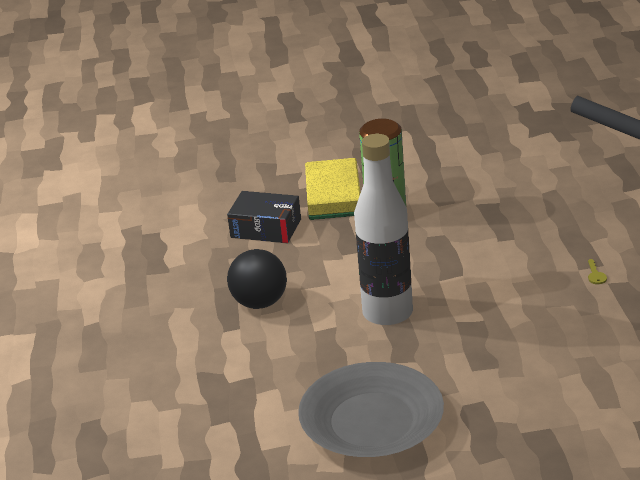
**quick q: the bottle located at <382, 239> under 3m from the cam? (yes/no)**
Yes.

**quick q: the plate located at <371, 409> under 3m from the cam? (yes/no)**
Yes.

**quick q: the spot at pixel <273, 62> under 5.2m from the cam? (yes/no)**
Yes.

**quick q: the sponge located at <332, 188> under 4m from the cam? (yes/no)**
Yes.

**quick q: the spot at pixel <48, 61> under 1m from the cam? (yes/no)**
No.

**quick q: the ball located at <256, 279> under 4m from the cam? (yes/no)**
Yes.

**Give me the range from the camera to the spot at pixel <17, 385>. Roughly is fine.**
About 1.7m.

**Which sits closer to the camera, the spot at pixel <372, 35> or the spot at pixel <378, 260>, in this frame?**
The spot at pixel <378, 260>.

